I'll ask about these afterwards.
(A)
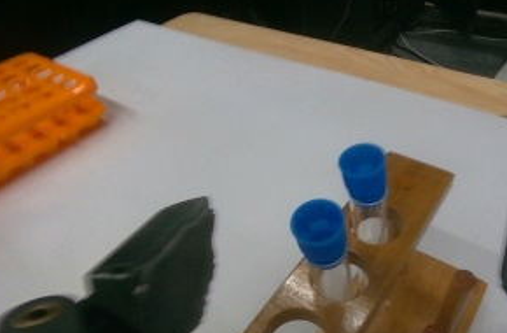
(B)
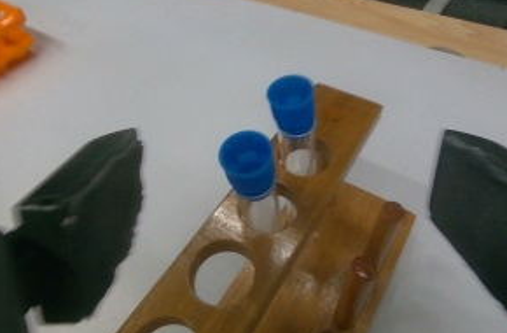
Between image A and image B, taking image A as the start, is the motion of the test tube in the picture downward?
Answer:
No.
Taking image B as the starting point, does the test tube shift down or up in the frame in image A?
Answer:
Down.
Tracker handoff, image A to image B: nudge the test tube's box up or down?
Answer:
Up.
